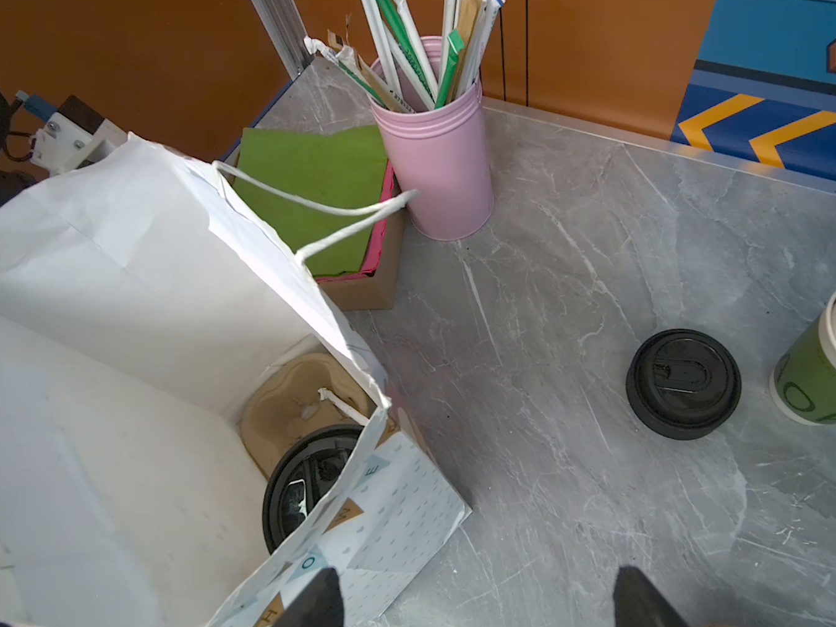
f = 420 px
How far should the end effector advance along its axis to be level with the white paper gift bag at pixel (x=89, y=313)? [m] ~0.171 metres
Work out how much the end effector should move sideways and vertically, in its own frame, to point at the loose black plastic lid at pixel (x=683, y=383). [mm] Right 179 millimetres / down 95 millimetres
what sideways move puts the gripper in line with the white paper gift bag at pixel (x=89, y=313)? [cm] Left 22.7 centimetres
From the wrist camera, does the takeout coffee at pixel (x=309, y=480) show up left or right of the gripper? Left
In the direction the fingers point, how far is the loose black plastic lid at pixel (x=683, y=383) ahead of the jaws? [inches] ~9.4 inches
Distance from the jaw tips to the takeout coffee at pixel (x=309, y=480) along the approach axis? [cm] ~11.9 centimetres
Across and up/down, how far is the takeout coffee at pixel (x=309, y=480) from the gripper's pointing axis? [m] Left 0.092 metres / down 0.080 metres
